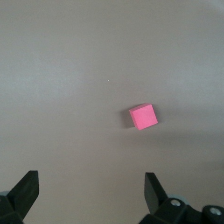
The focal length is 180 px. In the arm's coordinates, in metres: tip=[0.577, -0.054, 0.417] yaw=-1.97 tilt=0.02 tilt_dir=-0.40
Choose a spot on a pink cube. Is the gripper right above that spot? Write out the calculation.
Pink cube: at (143, 116)
Spot straight below the gripper: (100, 124)
Error right in the image ≈ 0.126 m
Error up in the image ≈ 0.028 m
Image right, in the arm's axes = (cos(yaw), sin(yaw)) = (cos(-1.97), sin(-1.97)) = (-0.389, -0.921)
Image up, in the arm's axes = (-sin(yaw), cos(yaw)) = (0.921, -0.389)
Move = error right · image right + error up · image up = 0.126 · (-0.389, -0.921) + 0.028 · (0.921, -0.389) = (-0.023, -0.127) m
New position = tip + move = (0.577, -0.054) + (-0.023, -0.127) = (0.554, -0.181) m
Distance to move = √((-0.023)² + (-0.127)²) = 0.129 m
Lined up (within 0.02 m)? 0.129 ≥ 0.02, so no
